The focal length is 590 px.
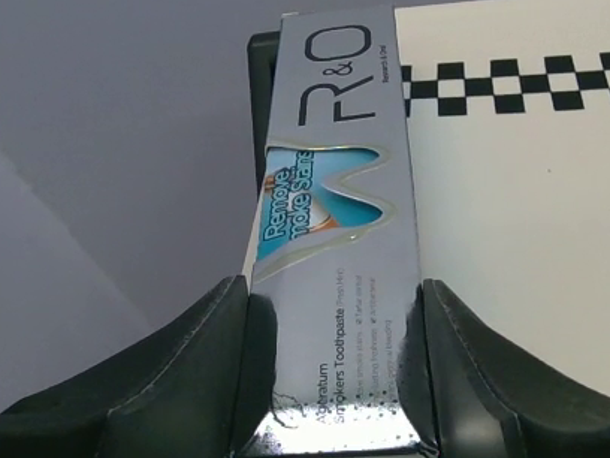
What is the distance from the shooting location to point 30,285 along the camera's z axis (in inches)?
15.39

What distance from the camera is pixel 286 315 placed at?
14.2cm

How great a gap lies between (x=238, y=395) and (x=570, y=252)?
0.125 meters

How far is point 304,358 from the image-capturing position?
13.3cm

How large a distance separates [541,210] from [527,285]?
34 millimetres

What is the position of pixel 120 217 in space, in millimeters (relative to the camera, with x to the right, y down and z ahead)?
(-141, -9, 466)

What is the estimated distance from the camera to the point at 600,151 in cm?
21.6

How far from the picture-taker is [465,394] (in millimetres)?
80

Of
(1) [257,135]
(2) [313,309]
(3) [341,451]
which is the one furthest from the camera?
(1) [257,135]

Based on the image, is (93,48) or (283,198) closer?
(283,198)

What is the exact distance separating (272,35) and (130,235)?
23.2cm

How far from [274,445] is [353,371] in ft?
0.074

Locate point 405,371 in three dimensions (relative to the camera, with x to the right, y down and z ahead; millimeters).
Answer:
(22, 31, 127)

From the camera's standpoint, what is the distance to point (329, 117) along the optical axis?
193mm

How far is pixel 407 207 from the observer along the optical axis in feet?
0.526

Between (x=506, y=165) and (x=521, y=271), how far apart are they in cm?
5.1

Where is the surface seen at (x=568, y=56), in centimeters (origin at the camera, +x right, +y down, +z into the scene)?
(12.0, -7.9, 25.4)

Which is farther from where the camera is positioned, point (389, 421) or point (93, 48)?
point (93, 48)

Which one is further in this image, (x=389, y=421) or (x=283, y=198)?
(x=283, y=198)

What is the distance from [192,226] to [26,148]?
5.23 inches

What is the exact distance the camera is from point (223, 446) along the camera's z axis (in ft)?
0.376

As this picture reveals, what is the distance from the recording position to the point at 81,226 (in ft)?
1.527

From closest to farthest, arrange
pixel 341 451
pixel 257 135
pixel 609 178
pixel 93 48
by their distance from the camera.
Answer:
pixel 341 451
pixel 609 178
pixel 257 135
pixel 93 48
